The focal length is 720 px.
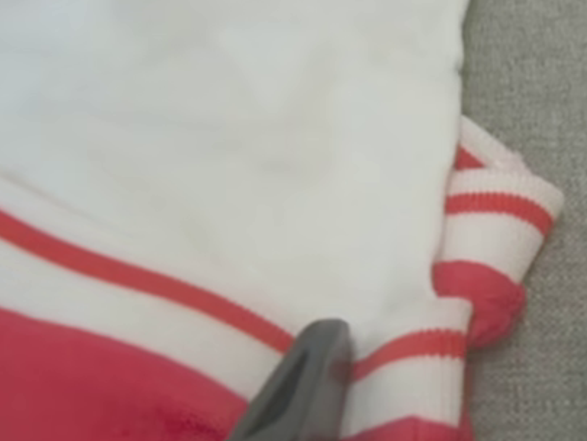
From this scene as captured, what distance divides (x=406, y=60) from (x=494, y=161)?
3.3 centimetres

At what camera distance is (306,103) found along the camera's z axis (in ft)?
0.45

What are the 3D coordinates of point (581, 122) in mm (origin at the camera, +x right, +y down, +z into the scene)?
(51, -19, 124)

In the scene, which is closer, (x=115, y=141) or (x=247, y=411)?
(x=247, y=411)

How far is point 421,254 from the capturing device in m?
0.11

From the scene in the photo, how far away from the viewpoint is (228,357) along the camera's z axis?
104 mm

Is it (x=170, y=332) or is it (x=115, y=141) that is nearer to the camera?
(x=170, y=332)

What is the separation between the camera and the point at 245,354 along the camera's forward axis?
0.342 feet

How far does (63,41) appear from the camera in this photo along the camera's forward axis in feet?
0.48

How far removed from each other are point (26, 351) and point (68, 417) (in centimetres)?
1.2

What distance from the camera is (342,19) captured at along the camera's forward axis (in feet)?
0.50

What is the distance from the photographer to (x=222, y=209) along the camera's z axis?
123 mm

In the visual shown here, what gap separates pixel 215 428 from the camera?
0.322 feet

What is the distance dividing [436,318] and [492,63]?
0.07 m

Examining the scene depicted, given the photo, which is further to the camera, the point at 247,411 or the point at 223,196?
the point at 223,196

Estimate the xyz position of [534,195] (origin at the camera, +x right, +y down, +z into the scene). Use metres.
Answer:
(0.037, -0.005, 0.108)

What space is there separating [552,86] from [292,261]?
0.200 ft

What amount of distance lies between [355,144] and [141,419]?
5.7 cm

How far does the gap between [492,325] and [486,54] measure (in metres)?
0.07

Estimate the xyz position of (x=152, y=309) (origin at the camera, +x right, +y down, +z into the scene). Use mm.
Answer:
(-19, 13, 110)

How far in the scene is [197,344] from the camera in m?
0.11
